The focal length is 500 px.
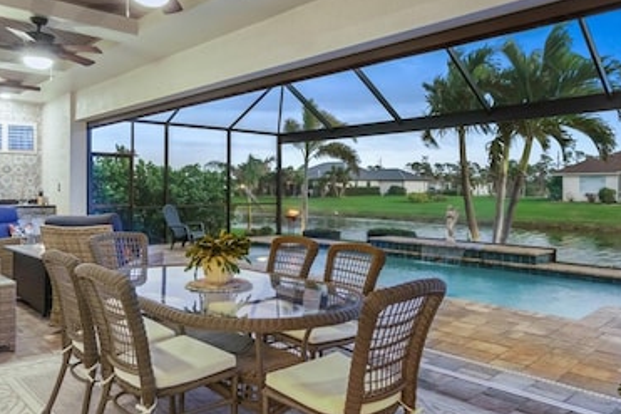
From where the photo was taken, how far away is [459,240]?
299 inches

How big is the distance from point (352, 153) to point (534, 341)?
4.17 metres

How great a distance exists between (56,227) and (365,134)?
378 cm

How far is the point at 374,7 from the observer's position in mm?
3586

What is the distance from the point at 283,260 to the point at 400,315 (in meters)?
1.71

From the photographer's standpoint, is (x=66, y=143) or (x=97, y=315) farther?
(x=66, y=143)

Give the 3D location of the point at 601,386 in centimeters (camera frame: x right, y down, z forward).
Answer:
(187, 115, 341)

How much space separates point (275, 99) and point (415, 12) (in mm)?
4600

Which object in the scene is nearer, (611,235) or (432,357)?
(432,357)

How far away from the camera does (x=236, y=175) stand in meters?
9.15

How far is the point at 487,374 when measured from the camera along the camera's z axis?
356cm

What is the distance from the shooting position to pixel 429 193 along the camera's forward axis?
7.41 meters

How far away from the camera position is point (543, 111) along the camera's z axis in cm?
450

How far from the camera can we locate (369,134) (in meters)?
6.32

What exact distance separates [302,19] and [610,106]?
260 cm

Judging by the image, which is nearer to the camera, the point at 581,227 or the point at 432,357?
the point at 432,357

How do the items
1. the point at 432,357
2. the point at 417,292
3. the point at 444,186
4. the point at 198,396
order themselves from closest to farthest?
the point at 417,292 < the point at 198,396 < the point at 432,357 < the point at 444,186

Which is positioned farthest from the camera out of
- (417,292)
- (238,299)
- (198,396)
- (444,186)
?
(444,186)

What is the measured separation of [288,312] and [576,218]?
524cm

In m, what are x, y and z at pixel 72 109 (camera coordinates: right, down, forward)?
(-4.00, -1.63, 8.01)

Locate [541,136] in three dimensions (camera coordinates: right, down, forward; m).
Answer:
(2.63, -0.82, 5.84)

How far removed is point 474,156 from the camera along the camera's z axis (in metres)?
6.54

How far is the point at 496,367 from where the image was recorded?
3686 millimetres
